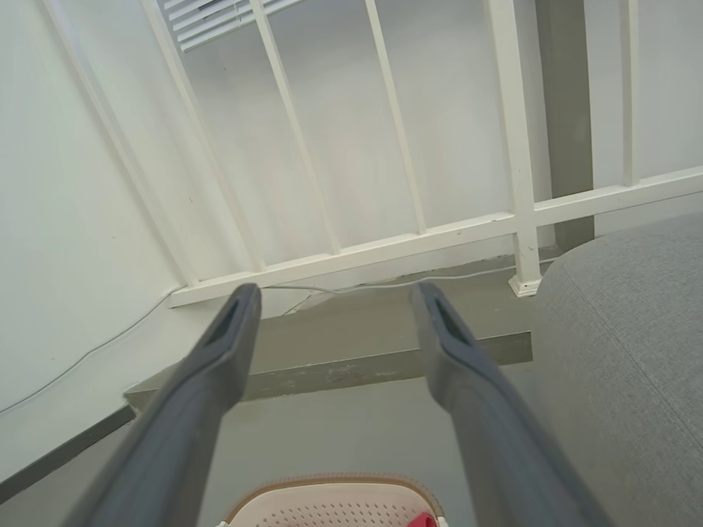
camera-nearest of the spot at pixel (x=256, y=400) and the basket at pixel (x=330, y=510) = basket at pixel (x=330, y=510)
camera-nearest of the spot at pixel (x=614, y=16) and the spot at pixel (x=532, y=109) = spot at pixel (x=614, y=16)
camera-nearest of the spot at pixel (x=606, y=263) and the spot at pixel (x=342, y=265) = spot at pixel (x=606, y=263)
